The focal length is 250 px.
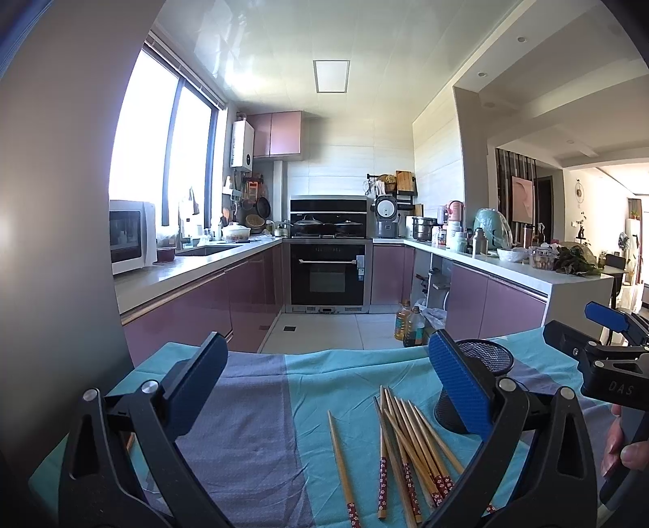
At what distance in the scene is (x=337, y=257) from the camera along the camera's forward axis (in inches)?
95.46

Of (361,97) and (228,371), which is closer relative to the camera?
(228,371)

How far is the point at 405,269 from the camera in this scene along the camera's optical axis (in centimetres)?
242.6

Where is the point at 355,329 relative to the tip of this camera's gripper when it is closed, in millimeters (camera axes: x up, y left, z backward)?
(-551, -249, -2034)

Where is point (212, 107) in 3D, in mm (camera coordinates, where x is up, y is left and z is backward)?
(1515, 1121, -1910)

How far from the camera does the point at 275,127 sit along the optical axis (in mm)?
2475

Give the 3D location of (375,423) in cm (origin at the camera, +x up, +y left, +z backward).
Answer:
(-18.6, -5.6, -24.4)

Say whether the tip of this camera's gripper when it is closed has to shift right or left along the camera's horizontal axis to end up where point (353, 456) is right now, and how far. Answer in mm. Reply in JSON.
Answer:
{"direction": "right", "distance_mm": 27}

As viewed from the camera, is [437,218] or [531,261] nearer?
[531,261]

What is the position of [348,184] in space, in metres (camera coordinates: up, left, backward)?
(0.922, -0.251, -2.822)

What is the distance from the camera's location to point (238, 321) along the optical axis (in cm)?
124.9

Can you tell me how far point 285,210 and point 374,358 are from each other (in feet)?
8.639

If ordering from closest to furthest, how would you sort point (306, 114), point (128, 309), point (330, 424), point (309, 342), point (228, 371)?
point (330, 424), point (228, 371), point (128, 309), point (309, 342), point (306, 114)

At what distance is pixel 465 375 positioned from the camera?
2.91 inches

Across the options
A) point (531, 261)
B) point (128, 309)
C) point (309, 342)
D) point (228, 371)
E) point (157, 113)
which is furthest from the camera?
point (309, 342)

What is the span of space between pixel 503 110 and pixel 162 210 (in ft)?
11.060

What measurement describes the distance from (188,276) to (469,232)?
1753 mm

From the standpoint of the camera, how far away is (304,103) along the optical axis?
2.277 m

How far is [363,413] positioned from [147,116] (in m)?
1.793

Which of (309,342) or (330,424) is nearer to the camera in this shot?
(330,424)

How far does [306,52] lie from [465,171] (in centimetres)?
153.9

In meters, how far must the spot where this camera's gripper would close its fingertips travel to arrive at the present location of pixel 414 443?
0.195

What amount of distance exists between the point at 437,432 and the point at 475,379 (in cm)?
22.3

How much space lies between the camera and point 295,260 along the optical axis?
242.7 centimetres

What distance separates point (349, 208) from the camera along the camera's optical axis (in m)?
2.732

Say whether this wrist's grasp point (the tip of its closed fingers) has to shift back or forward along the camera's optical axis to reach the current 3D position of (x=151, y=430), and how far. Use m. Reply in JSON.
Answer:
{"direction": "back", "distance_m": 0.088}

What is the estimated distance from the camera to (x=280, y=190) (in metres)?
2.769
